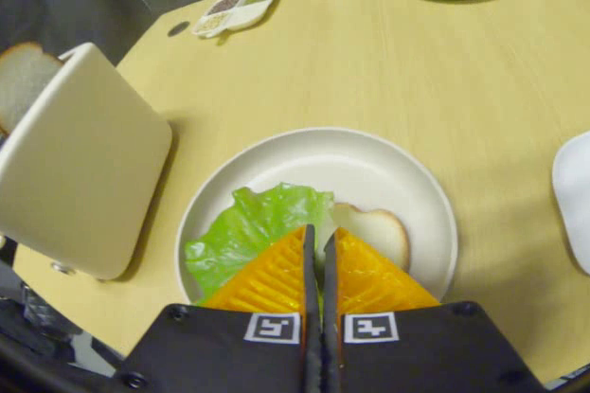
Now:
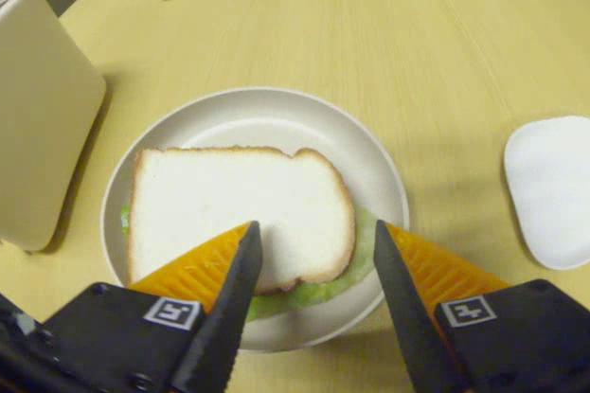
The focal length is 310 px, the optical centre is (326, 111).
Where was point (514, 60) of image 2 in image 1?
[558, 71]
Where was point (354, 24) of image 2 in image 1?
[400, 54]
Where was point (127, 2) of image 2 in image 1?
[181, 48]
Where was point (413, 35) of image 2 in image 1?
[458, 59]
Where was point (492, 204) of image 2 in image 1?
[542, 221]
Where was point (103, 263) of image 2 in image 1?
[177, 289]
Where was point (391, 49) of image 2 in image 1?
[438, 76]
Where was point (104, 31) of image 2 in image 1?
[163, 78]
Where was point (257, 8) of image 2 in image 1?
[306, 47]
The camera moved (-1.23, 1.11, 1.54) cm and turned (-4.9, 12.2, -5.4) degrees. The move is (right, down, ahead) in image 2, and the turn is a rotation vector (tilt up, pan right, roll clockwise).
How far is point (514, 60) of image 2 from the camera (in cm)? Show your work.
Match in image 1: (558, 71)
Lens distortion: too large to triangulate
Depth ~ 29.7 cm
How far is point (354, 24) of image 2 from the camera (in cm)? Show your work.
Match in image 1: (400, 54)
Lens distortion: too large to triangulate
Depth ~ 33.7 cm
